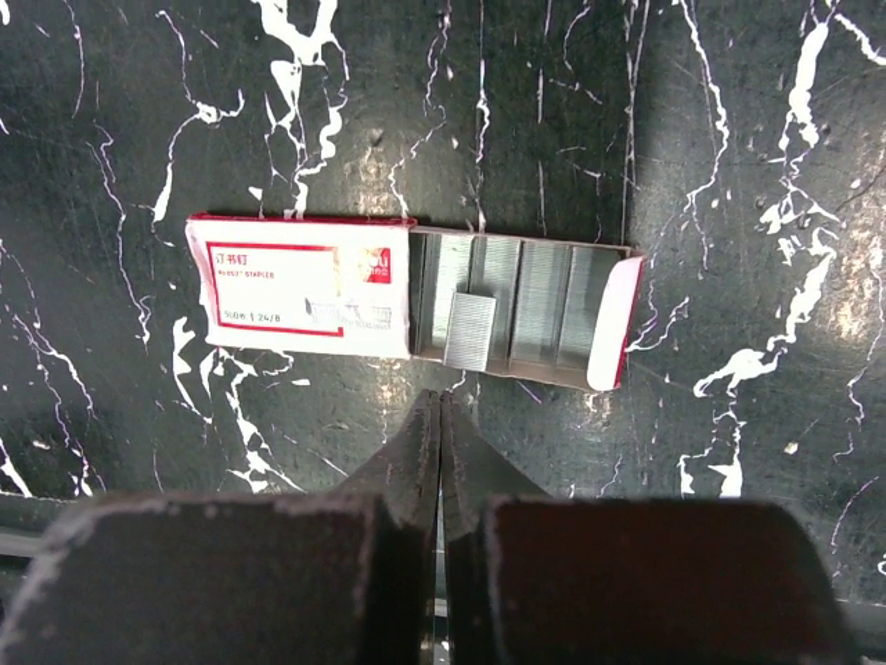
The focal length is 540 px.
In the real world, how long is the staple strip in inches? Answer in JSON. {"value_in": 0.8}
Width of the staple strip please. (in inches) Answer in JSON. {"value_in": 0.5}
